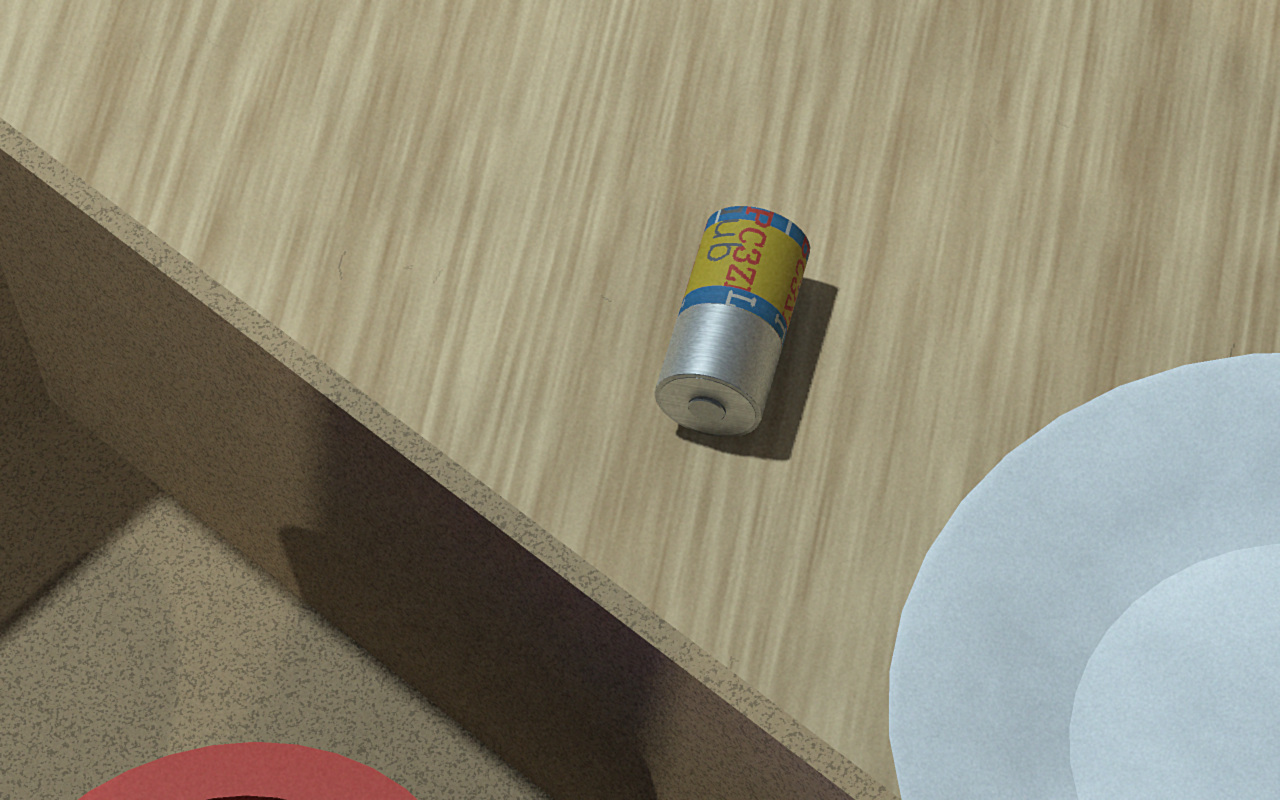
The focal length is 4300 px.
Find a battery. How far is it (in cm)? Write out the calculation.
Location: (733, 321)
Endpoints: (699, 432), (768, 210)
Size in pixels = √((768 − 699)² + (432 − 210)²) = 232 px
Physical size ≈ 5.6 cm
Depth = focal length × physical size ÷ size in pixels = 4300 × 5.6 ÷ 232 = 103.8 cm
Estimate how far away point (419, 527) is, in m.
0.906
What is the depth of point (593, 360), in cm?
103.7
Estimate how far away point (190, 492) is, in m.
1.009
